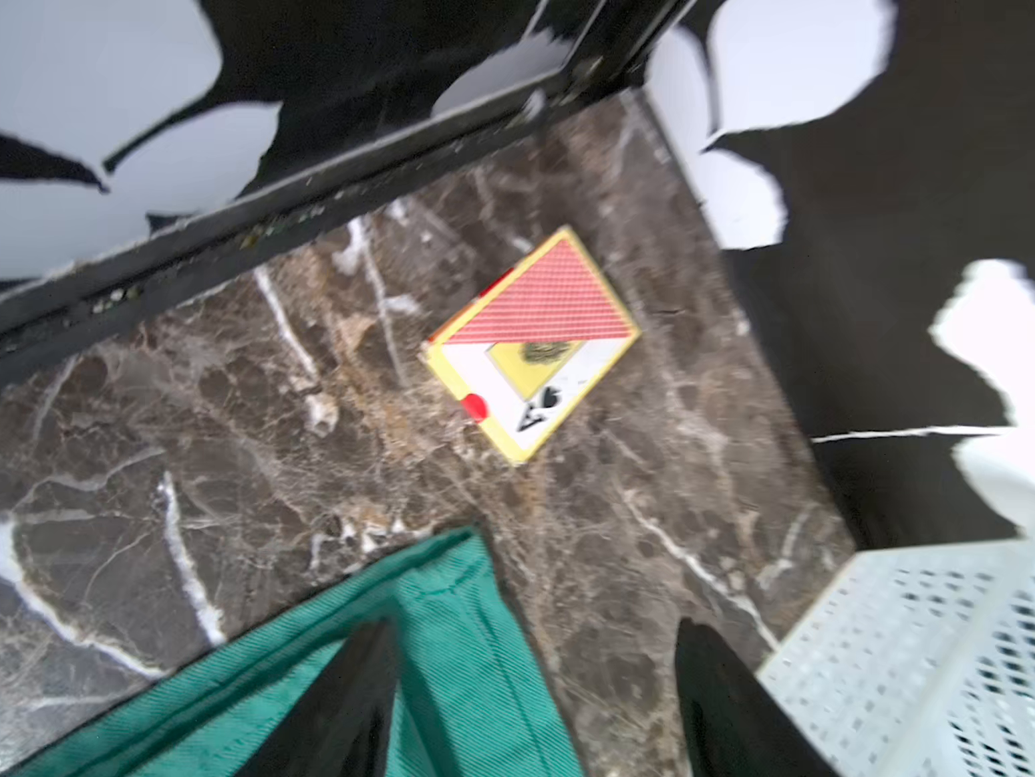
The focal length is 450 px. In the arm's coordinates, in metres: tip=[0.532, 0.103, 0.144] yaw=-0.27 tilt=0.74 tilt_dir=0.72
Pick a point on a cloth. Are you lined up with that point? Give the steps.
Cloth: at (478, 742)
Spot straight below the gripper: (429, 544)
Gap right in the image ~ 0.024 m
Gap up in the image ~ -0.085 m
Image right, in the arm's axes = (cos(yaw), sin(yaw)) = (cos(-0.27), sin(-0.27)) = (0.964, -0.267)
Image up, in the arm's axes = (-sin(yaw), cos(yaw)) = (0.267, 0.964)
Move = gap right * image right + gap up * image up = 0.024 * (0.964, -0.267) + (-0.085) * (0.267, 0.964) = (0.000, -0.088) m
Target = tip + move = (0.532, 0.103) + (0.000, -0.088) = (0.532, 0.015) m
Length of the move = sqrt(0.000**2 + (-0.088)**2) = 0.088 m
Lined up (within 0.02 m)? 0.088 >= 0.02, so no
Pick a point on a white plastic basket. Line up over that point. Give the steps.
White plastic basket: at (951, 673)
Spot straight below the gripper: (429, 544)
Gap right in the image ~ 0.193 m
Gap up in the image ~ -0.048 m
Image right, in the arm's axes = (cos(yaw), sin(yaw)) = (cos(-0.27), sin(-0.27)) = (0.964, -0.267)
Image up, in the arm's axes = (-sin(yaw), cos(yaw)) = (0.267, 0.964)
Move = gap right * image right + gap up * image up = 0.193 * (0.964, -0.267) + (-0.048) * (0.267, 0.964) = (0.173, -0.098) m
Target = tip + move = (0.532, 0.103) + (0.173, -0.098) = (0.705, 0.005) m
Length of the move = sqrt(0.173**2 + (-0.098)**2) = 0.199 m
Lined up already (within 0.02 m)? 0.199 >= 0.02, so no
